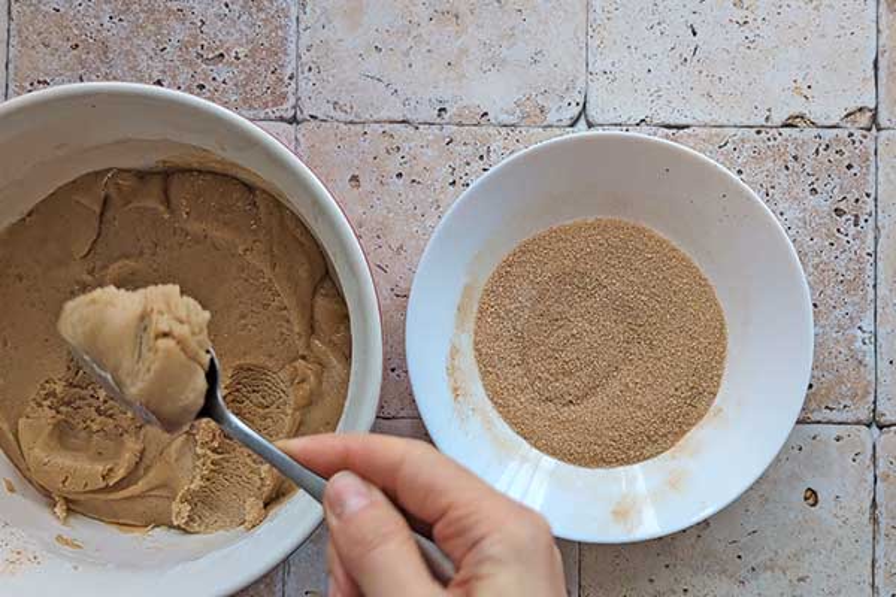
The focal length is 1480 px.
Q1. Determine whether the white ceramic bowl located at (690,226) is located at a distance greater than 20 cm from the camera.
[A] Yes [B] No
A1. [A] Yes

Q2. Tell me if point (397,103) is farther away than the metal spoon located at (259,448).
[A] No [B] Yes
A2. [B] Yes

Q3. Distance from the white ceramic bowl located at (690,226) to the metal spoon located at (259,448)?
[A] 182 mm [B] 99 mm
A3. [A] 182 mm

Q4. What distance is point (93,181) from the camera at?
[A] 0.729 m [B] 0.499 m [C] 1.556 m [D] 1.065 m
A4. [B] 0.499 m

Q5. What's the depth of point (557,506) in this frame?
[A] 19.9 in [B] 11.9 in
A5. [A] 19.9 in

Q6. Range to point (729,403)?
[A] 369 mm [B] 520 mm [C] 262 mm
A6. [B] 520 mm

